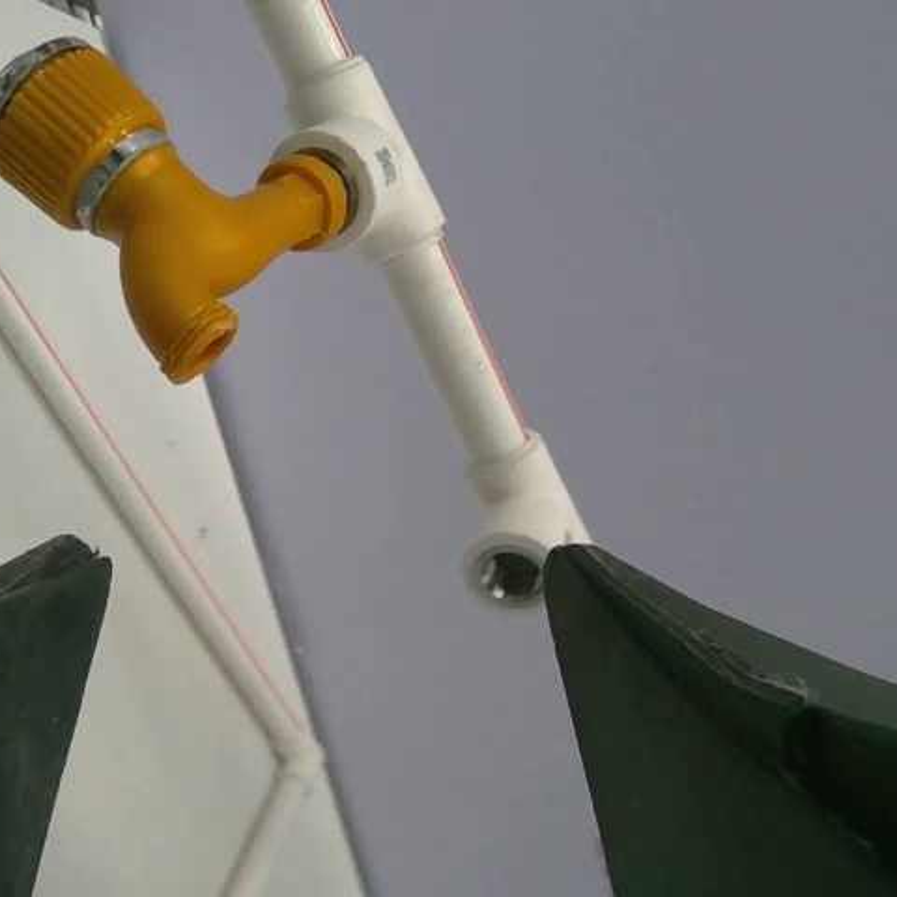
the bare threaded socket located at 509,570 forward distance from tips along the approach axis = 0.071 metres
